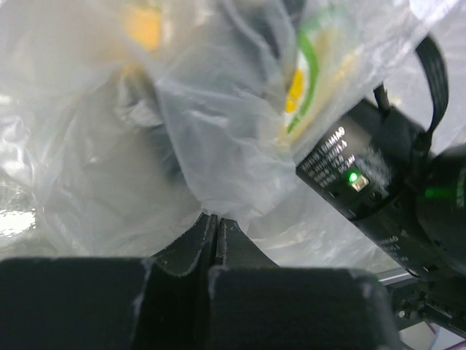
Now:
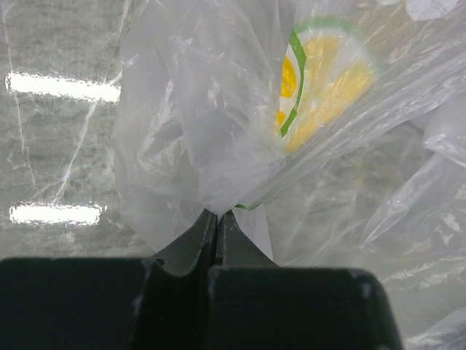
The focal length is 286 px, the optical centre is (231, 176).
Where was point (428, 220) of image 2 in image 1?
hidden
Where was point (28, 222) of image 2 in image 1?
out of view
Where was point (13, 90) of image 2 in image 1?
out of view
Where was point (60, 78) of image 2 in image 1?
out of view
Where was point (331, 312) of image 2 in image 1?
on the gripper
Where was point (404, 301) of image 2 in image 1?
[329, 265]
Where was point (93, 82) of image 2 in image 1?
out of view
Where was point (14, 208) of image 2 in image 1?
out of view
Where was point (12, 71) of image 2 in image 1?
out of view
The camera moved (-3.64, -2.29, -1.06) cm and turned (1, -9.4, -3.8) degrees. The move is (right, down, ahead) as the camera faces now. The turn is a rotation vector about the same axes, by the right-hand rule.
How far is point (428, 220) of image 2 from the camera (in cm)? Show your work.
In image 1: hidden, so can't triangulate
Estimated depth ≈ 31.8 cm
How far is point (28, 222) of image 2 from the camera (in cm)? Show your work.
In image 1: out of view, so can't triangulate
Estimated depth ≈ 20.6 cm
